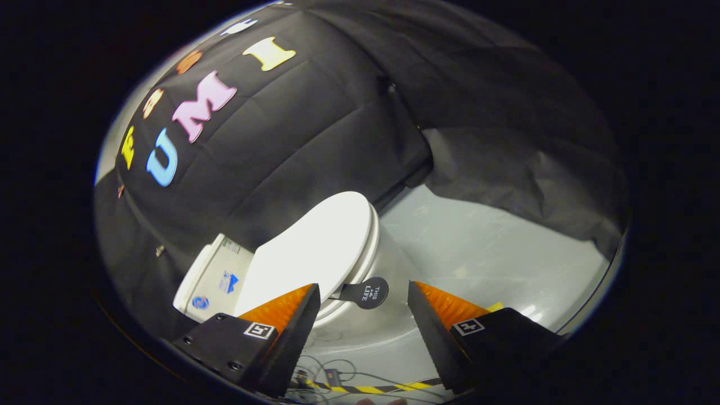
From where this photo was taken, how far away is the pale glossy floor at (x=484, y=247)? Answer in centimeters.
Around 48.6 cm

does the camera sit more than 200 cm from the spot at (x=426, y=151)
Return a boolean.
False

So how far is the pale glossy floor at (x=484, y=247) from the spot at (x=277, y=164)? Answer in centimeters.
Around 85.0 cm

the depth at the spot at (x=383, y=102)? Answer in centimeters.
Around 65.1 cm

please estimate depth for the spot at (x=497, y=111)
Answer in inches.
Around 14.6 in

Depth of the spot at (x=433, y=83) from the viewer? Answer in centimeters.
Around 46.7 cm

